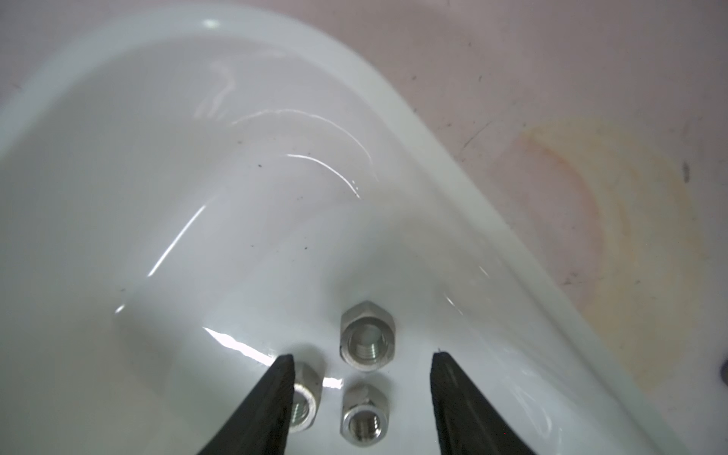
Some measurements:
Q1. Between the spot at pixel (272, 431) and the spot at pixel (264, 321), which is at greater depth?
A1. The farther one is the spot at pixel (264, 321).

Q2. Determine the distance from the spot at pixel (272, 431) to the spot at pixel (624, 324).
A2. About 16.6 centimetres.

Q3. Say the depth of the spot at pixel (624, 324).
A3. It's 12.7 centimetres away.

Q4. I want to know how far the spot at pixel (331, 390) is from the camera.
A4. The camera is 12.3 centimetres from the spot at pixel (331, 390).

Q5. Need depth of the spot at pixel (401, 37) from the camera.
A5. 10.9 centimetres.

